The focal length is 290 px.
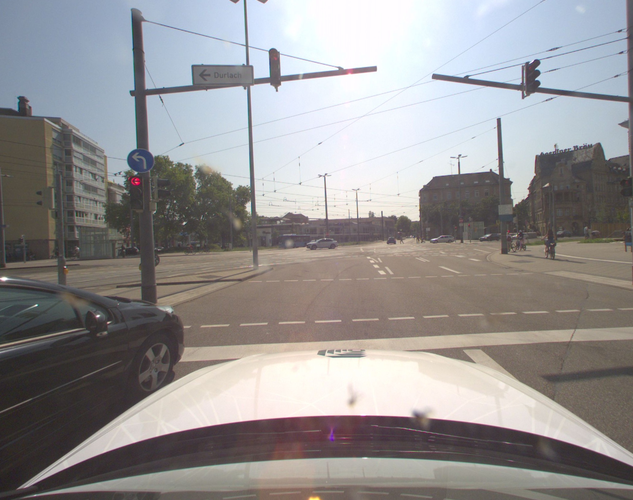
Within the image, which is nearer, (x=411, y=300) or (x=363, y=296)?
(x=411, y=300)

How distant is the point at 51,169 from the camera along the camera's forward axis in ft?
171

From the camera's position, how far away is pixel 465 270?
43.5 ft

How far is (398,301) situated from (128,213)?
6583 cm

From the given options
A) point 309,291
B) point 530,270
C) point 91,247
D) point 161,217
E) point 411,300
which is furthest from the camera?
point 161,217

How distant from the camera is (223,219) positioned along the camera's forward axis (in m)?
78.2

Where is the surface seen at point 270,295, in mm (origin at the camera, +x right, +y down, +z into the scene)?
(-1252, 1260, 8358)

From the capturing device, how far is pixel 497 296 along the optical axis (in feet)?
23.7

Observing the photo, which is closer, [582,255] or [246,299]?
[246,299]

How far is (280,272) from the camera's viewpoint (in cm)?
1431

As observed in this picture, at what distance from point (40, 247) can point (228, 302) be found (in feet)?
198

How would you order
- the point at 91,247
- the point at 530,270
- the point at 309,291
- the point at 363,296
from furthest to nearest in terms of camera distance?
1. the point at 91,247
2. the point at 530,270
3. the point at 309,291
4. the point at 363,296

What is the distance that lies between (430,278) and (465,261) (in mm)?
8146

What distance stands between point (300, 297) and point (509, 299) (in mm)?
5212

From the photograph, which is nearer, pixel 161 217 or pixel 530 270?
pixel 530 270

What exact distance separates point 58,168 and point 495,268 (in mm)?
68713

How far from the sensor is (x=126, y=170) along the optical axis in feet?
24.3

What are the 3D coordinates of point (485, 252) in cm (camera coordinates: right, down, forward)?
(1465, 19, 2426)

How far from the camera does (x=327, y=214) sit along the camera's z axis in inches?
2197

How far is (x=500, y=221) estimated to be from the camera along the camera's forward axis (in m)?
21.3

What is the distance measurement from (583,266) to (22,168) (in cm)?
7095

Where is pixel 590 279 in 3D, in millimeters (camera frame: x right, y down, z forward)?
(9285, 999, 9273)

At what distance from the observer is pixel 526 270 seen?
12.6 meters
